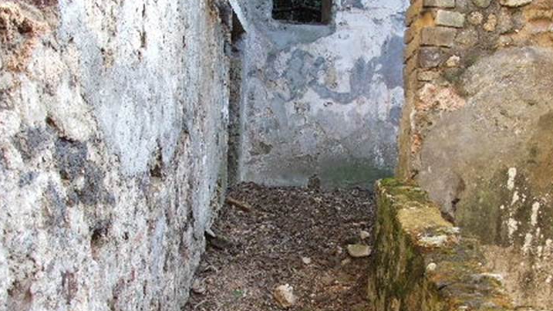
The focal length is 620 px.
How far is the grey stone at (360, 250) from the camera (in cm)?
423.0
